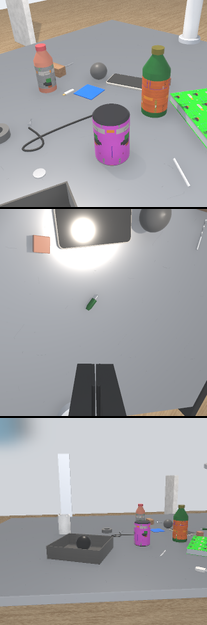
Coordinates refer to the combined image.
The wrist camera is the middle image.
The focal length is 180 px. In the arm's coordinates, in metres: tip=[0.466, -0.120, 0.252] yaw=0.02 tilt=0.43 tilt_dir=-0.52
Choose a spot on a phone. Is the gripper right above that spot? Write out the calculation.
Phone: pixel (92, 224)
Going straight down, the gripper lands at: (42, 285)
Offset right in the picture ≈ 0.096 m
Offset up in the picture ≈ 0.103 m
Picture right, in the arm's axes = (cos(yaw), sin(yaw)) = (cos(0.02), sin(0.02)) = (1.000, 0.020)
Picture up, in the arm's axes = (-sin(yaw), cos(yaw)) = (-0.020, 1.000)
Move = offset right × picture right + offset up × picture up = 0.096 × (1.000, 0.020) + 0.103 × (-0.020, 1.000) = (0.094, 0.105) m
Target = tip + move = (0.466, -0.120) + (0.094, 0.105) = (0.560, -0.015) m
Distance to move = √(0.094² + 0.105²) = 0.141 m
Lined up (within 0.02 m)? 0.141 ≥ 0.02, so no
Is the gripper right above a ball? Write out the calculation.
Ball: pixel (155, 214)
Going straight down, the gripper lands at: (42, 285)
Offset right in the picture ≈ 0.196 m
Offset up in the picture ≈ 0.117 m
Picture right, in the arm's axes = (cos(yaw), sin(yaw)) = (cos(0.02), sin(0.02)) = (1.000, 0.020)
Picture up, in the arm's axes = (-sin(yaw), cos(yaw)) = (-0.020, 1.000)
Move = offset right × picture right + offset up × picture up = 0.196 × (1.000, 0.020) + 0.117 × (-0.020, 1.000) = (0.194, 0.121) m
Target = tip + move = (0.466, -0.120) + (0.194, 0.121) = (0.660, 0.001) m
Distance to move = √(0.194² + 0.121²) = 0.229 m
Lined up (within 0.02 m)? 0.229 ≥ 0.02, so no
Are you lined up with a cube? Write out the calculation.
Cube: pixel (41, 244)
Going straight down, the gripper lands at: (42, 285)
Offset right in the picture ≈ 0.001 m
Offset up in the picture ≈ 0.072 m
Picture right, in the arm's axes = (cos(yaw), sin(yaw)) = (cos(0.02), sin(0.02)) = (1.000, 0.020)
Picture up, in the arm's axes = (-sin(yaw), cos(yaw)) = (-0.020, 1.000)
Move = offset right × picture right + offset up × picture up = 0.001 × (1.000, 0.020) + 0.072 × (-0.020, 1.000) = (0.000, 0.072) m
Target = tip + move = (0.466, -0.120) + (0.000, 0.072) = (0.466, -0.048) m
Distance to move = √(0.000² + 0.072²) = 0.072 m
Lined up (within 0.02 m)? 0.072 ≥ 0.02, so no
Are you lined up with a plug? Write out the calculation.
Plug: pixel (91, 303)
Going straight down, the gripper lands at: (42, 285)
Offset right in the picture ≈ 0.094 m
Offset up in the picture ≈ -0.045 m
Picture right, in the arm's axes = (cos(yaw), sin(yaw)) = (cos(0.02), sin(0.02)) = (1.000, 0.020)
Picture up, in the arm's axes = (-sin(yaw), cos(yaw)) = (-0.020, 1.000)
Move = offset right × picture right + offset up × picture up = 0.094 × (1.000, 0.020) + (-0.045) × (-0.020, 1.000) = (0.095, -0.043) m
Target = tip + move = (0.466, -0.120) + (0.095, -0.043) = (0.561, -0.163) m
Distance to move = √(0.095² + (-0.043)²) = 0.104 m
Lined up (within 0.02 m)? 0.104 ≥ 0.02, so no
